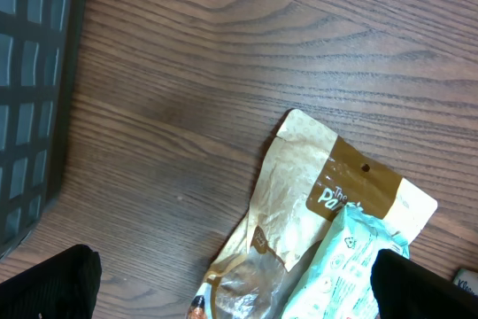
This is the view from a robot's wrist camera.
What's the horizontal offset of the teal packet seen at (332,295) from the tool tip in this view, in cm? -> 7.6 centimeters right, approximately.
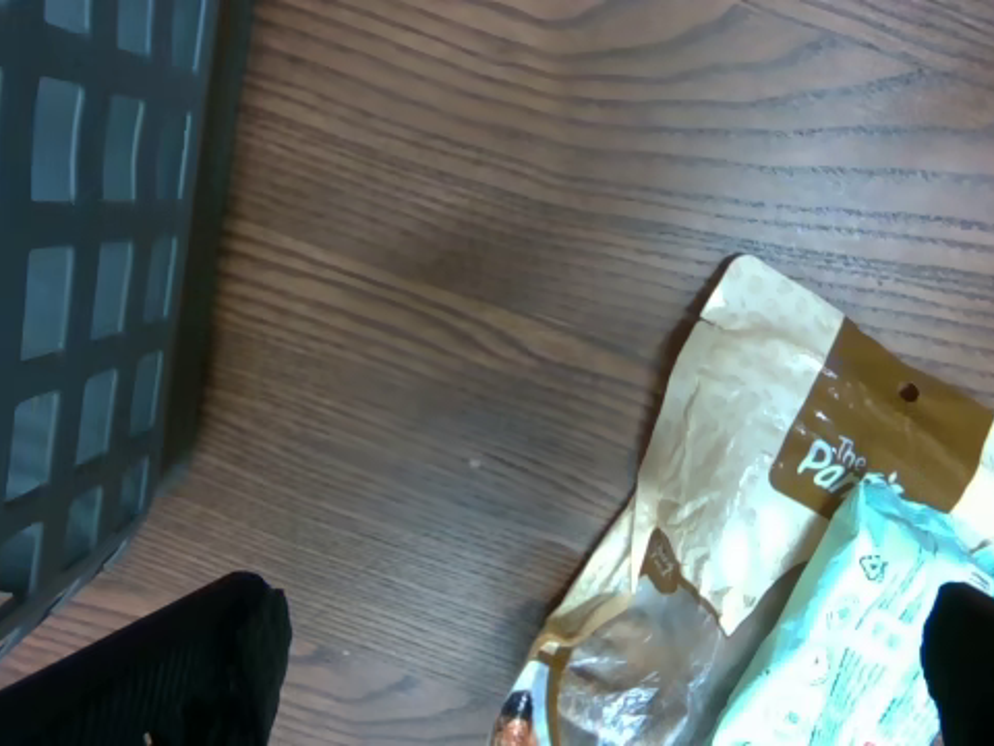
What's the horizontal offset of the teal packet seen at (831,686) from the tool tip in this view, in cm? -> 7.6 centimeters right, approximately.
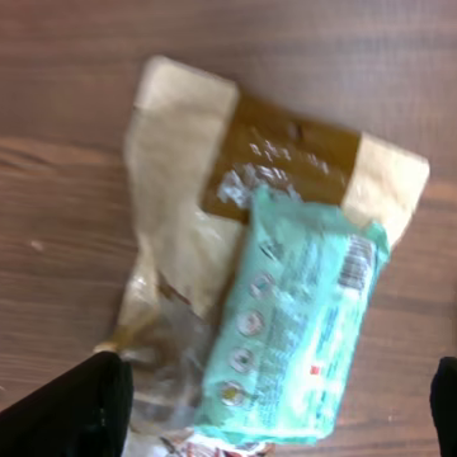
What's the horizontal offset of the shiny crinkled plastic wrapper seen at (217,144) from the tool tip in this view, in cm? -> 2.7 centimeters left, approximately.
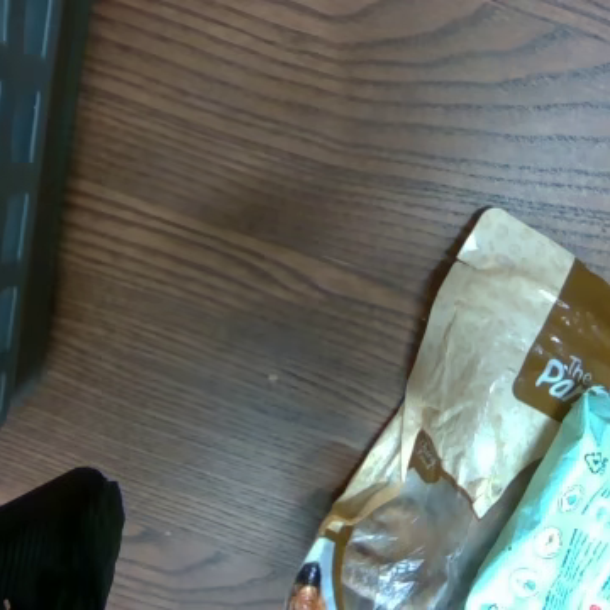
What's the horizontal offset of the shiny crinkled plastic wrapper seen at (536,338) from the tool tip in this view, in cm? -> 6.5 centimeters right, approximately.
